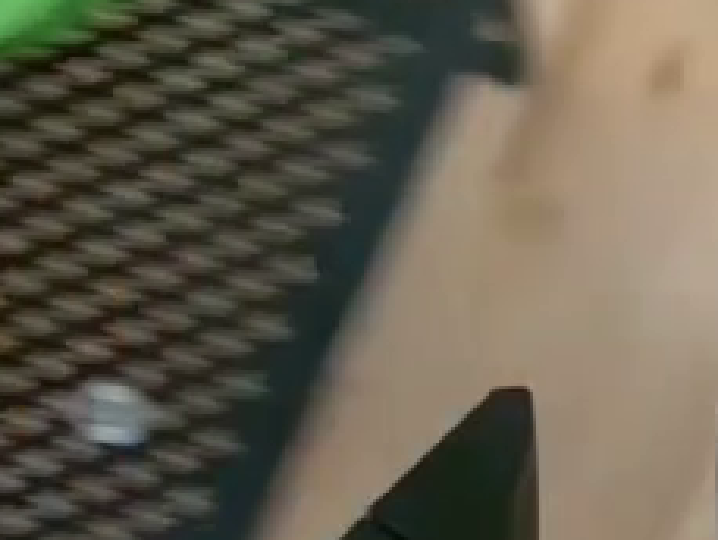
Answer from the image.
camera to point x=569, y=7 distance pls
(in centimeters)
40.3 cm
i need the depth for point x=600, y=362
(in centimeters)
39.7 cm
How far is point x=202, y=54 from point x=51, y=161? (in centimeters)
4.8 cm
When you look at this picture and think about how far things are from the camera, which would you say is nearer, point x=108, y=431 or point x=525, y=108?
point x=108, y=431
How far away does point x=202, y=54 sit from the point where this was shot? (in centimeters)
27.3 cm
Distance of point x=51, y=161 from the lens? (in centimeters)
28.0 cm
